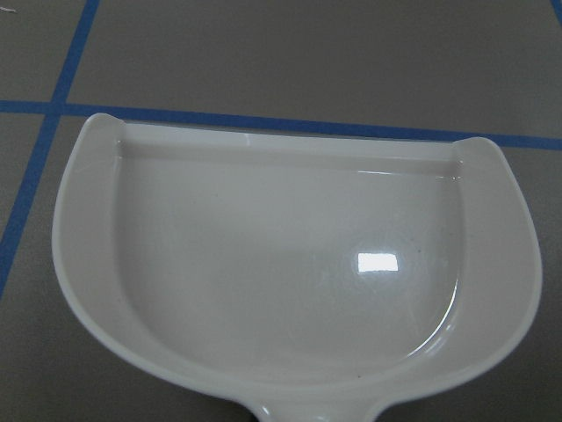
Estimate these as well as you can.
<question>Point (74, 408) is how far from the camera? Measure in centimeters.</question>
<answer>Estimated at 19.6 centimeters.</answer>
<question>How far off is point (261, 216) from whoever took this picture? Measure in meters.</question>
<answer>It's roughly 0.242 meters from the lens.</answer>
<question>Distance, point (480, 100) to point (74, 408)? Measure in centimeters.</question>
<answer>32.3 centimeters</answer>
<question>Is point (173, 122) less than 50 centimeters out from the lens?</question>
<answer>Yes</answer>
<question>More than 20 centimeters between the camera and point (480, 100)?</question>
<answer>Yes</answer>
